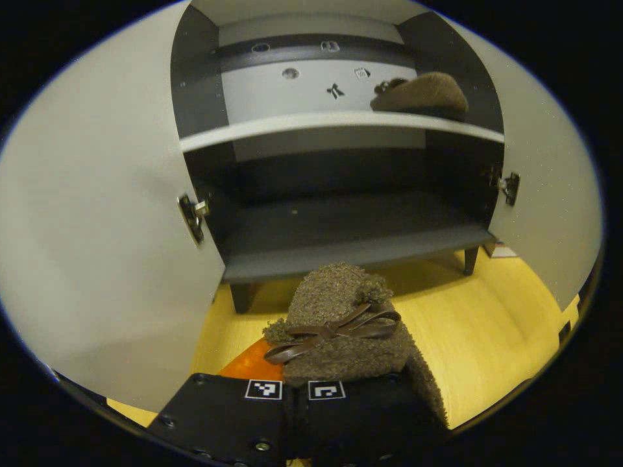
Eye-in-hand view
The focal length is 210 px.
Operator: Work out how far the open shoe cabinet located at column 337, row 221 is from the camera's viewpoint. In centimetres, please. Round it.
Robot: 40
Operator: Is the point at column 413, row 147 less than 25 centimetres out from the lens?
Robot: Nope.
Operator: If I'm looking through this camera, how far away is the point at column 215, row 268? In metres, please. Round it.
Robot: 0.23
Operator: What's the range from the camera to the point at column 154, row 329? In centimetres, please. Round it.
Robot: 10
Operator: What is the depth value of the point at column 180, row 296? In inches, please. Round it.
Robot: 6
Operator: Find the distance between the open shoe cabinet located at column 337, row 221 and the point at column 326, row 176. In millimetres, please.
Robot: 144
